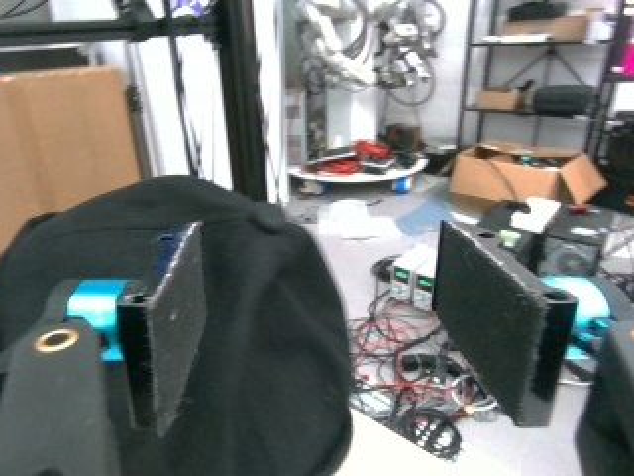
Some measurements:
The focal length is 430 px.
- Work out how far the point at (607, 121) is from the camera's viewpoint. Measure in m. Format: JSON
- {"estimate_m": 2.44}
- Is the gap between the camera and the point at (127, 163) smaller than 2 metres? Format: JSON
- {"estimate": true}
- Estimate the distance between the camera and the point at (426, 58). Measure in m. Format: JSON
- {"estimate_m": 2.82}
- How much more distant from the viewpoint is the point at (365, 231) than the point at (157, 155)? Measure in m. Format: JSON
- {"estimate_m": 0.58}
- Camera-to-point at (361, 36) range? Measure in m. Format: JSON
- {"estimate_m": 2.61}
- What's the camera depth reading for the point at (589, 26)? Measure in m. Format: JSON
- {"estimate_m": 2.33}
